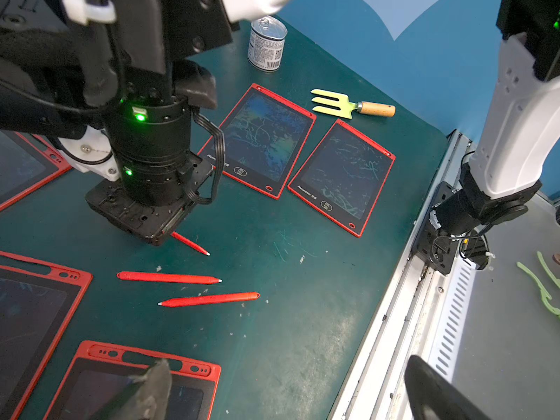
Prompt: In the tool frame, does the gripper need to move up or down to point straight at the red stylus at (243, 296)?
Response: down

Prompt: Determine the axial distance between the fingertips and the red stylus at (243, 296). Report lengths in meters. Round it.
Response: 0.16m

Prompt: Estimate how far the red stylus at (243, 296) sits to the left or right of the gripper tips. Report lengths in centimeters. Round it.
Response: left 5cm

